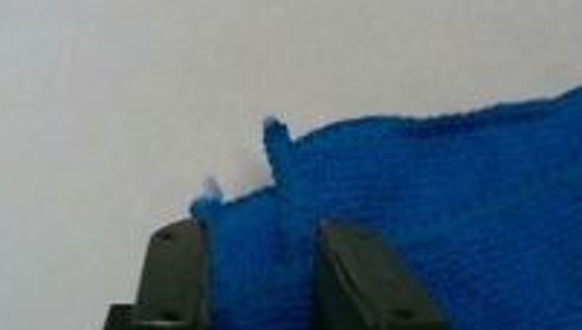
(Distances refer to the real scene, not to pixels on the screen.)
distance the point at column 24, row 215 to the point at column 262, row 305 - 0.076 metres
distance from camera to the point at column 105, row 290 - 0.130 metres
depth reading for the point at column 1, row 169 - 0.152 metres
deeper of the point at column 516, row 137 and the point at column 24, row 215 - the point at column 24, row 215
